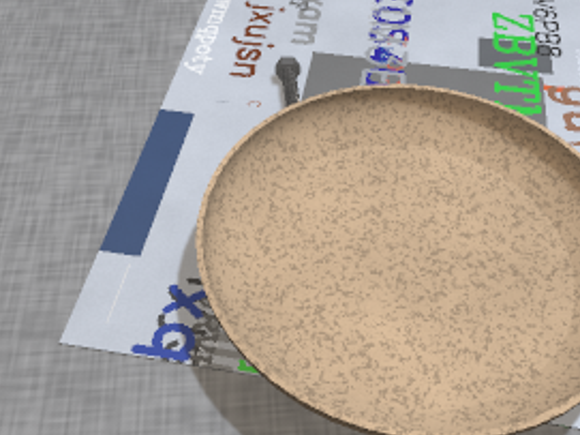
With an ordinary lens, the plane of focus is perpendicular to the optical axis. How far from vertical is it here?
around 50°
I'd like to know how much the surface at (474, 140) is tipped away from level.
around 36°
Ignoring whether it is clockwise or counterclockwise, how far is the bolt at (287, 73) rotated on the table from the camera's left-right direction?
around 84°
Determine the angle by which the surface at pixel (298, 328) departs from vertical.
around 90°
